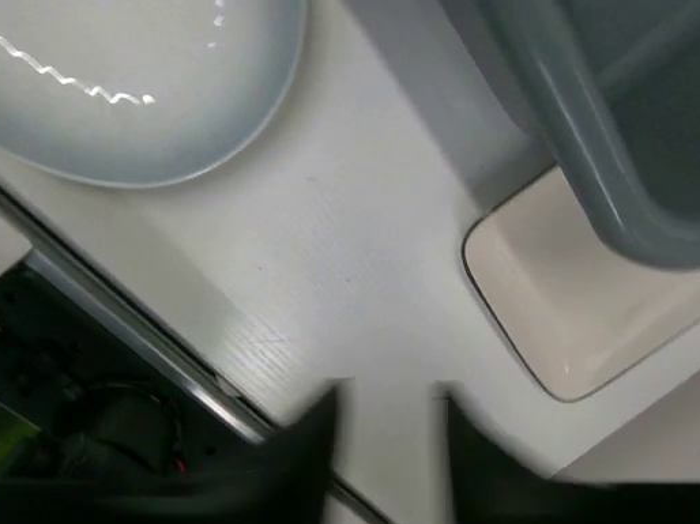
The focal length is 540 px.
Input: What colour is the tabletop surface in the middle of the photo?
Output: The tabletop surface is white.
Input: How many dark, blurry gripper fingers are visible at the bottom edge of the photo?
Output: Two fingers
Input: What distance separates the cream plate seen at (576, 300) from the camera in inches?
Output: Roughly 14.3 inches.
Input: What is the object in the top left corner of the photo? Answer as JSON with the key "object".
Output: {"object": "round plate"}
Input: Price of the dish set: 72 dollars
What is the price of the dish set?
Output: 72 dollars
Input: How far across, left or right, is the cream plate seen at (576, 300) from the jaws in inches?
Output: Right by 4.6 inches.
